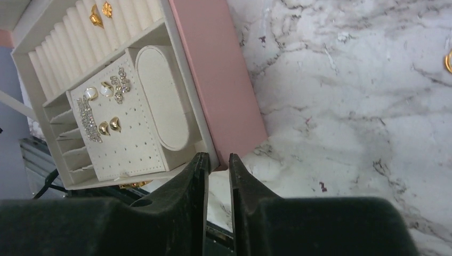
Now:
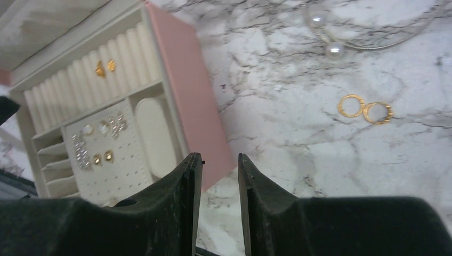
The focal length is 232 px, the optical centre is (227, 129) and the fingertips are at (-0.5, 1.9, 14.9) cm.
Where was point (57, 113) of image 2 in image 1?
[63, 75]
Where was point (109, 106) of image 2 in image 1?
[109, 63]
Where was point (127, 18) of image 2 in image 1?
out of view
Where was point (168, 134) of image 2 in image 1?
[176, 94]
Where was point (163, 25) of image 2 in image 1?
out of view
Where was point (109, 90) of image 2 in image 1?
[108, 42]
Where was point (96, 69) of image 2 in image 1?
[91, 17]
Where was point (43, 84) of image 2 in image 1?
[44, 42]
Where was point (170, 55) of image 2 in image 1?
out of view
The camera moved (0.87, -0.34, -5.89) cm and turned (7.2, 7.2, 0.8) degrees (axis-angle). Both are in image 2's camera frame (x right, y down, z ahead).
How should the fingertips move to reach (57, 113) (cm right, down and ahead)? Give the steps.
In image 1: (63, 75)
Lens distortion: small
Without the rotation = (63, 75) rotated by (-7.2, -7.2, -0.8) degrees = (19, 104)
Shift in x = 19 - 57 = -38 px
Pixels from centre = 19 - 227 = -208 px
Depth = (focal length * move right - pixels from centre * move ahead) / shift = (232 * 0.87 - (-208) * (-5.89)) / (-38) = (201.84 - 1225.12) / (-38) = -1023.28 / (-38) = 26.9 cm
Right of the camera: about -20.0 cm
Down from the camera: about -1.9 cm
Offset = (right, down, depth) - fingertips = (-20.0, -1.9, 26.9) - (-0.5, 1.9, 14.9) = (-19.5, -3.8, 12.0) cm
Would the fingertips close on that exact spot? no
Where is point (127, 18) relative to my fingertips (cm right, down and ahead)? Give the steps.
In image 1: out of view, so can't triangulate
Estimated depth: about 20.6 cm
Right of the camera = (x - centre x) * depth / focal length = (127 - 227) * 20.6 / 232 = -8.9 cm
Down from the camera = (y - centre y) * depth / focal length = (18 - 129) * 20.6 / 232 = -9.9 cm
Offset = (right, down, depth) - fingertips = (-8.9, -9.9, 20.6) - (-0.5, 1.9, 14.9) = (-8.4, -11.8, 5.7) cm
Would the fingertips close on that exact spot? no
